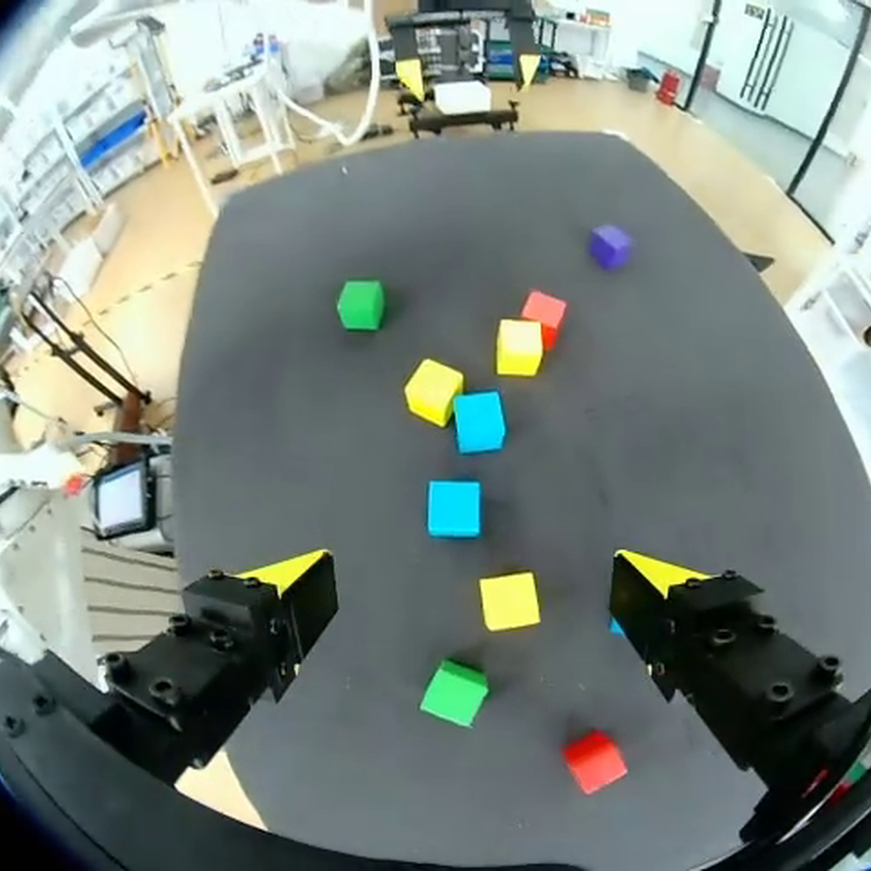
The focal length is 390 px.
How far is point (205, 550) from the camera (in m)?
0.22
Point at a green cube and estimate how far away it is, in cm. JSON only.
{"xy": [458, 690], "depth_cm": 17.6}
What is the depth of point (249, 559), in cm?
22.4
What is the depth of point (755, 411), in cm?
29.7
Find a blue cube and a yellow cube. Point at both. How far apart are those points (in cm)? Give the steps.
Blue cube: at (452, 499), depth: about 22.4 cm
Yellow cube: at (432, 389), depth: about 25.4 cm
Gap across the image: about 7.0 cm
Depth gap = 25.4 - 22.4 = 3.0 cm
Distance = sqrt(gap across the image^2 + depth gap^2) = sqrt(7.0^2 + 3.0^2) = 7.6 cm
